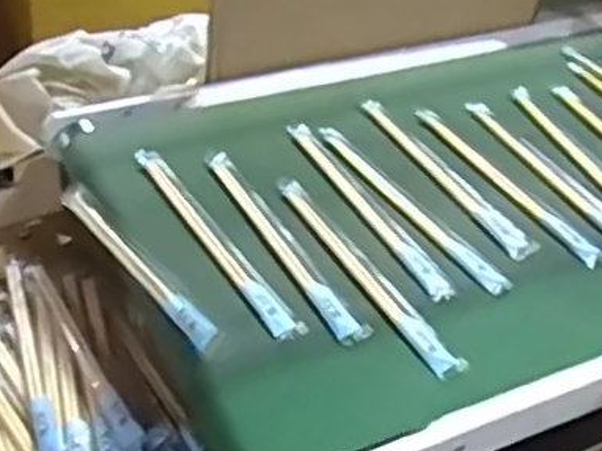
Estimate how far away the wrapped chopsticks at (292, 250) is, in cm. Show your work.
Edge pixels: (208, 157), (359, 342)
Physical size ~ 19.1 cm
Size in pixels = sqrt((359 - 208)**2 + (342 - 157)**2) = 239 px
Focal length ~ 880 px
Depth = focal length * physical size / size in pixels = 880 * 19.1 / 239 = 70.3 cm
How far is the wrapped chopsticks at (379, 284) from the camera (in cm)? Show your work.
Edge pixels: (278, 182), (453, 374)
Physical size ~ 20.3 cm
Size in pixels = sqrt((453 - 278)**2 + (374 - 182)**2) = 260 px
Depth = focal length * physical size / size in pixels = 880 * 20.3 / 260 = 68.7 cm
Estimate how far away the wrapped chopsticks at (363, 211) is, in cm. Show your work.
Edge pixels: (292, 125), (449, 299)
Physical size ~ 19.7 cm
Size in pixels = sqrt((449 - 292)**2 + (299 - 125)**2) = 234 px
Depth = focal length * physical size / size in pixels = 880 * 19.7 / 234 = 74.1 cm
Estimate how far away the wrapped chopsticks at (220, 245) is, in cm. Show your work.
Edge pixels: (136, 152), (293, 337)
Physical size ~ 19.3 cm
Size in pixels = sqrt((293 - 136)**2 + (337 - 152)**2) = 243 px
Depth = focal length * physical size / size in pixels = 880 * 19.3 / 243 = 69.9 cm
